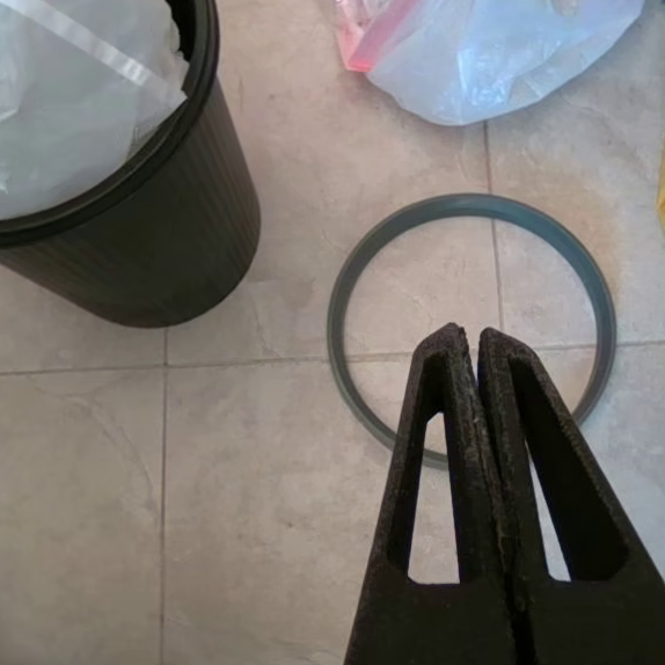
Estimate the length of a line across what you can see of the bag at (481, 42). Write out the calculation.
Physical size ~ 25.3 cm
Endpoints: (341, 42), (614, 42)
Apparent size = 614 - 341 = 273 px
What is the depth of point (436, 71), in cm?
63.3
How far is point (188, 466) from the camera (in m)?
0.653
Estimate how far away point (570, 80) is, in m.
0.722
